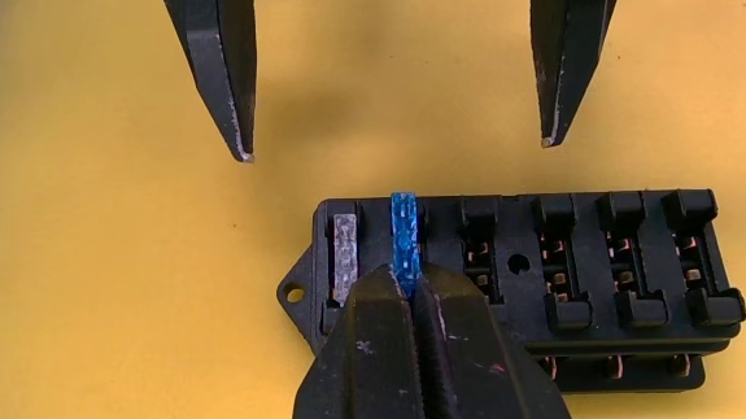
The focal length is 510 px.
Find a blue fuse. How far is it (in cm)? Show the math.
Position in the image: (404, 201)
Endpoints: (404, 193), (408, 297)
Span in the image = √((408 − 404)² + (297 − 193)²) = 104 px
Real span ≈ 2.1 cm
Distance = focal length × real span / span in the image = 510 × 2.1 / 104 = 10.3 cm
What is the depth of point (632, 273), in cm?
10.3
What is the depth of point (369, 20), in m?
0.162
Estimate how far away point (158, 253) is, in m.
0.135
